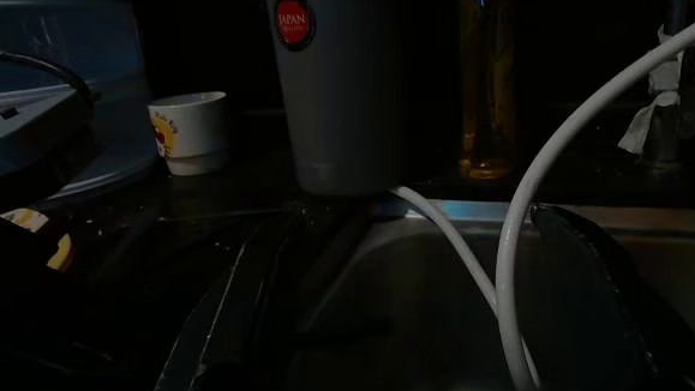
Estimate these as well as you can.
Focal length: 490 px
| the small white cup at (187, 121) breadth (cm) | 7.5 |
